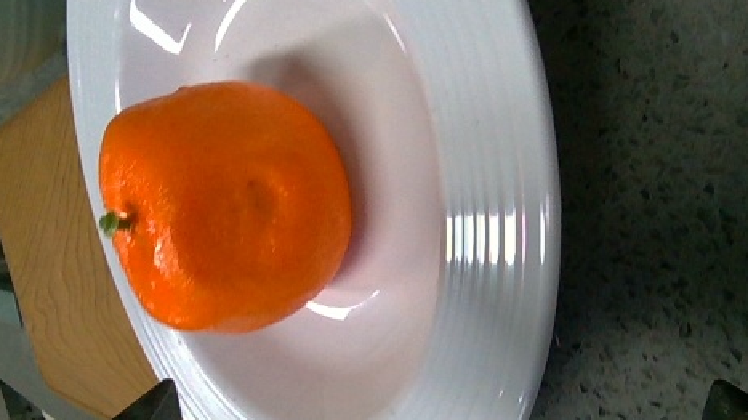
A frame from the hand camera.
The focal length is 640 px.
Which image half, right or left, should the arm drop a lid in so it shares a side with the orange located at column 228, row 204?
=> left
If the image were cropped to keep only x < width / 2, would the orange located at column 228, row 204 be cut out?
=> no
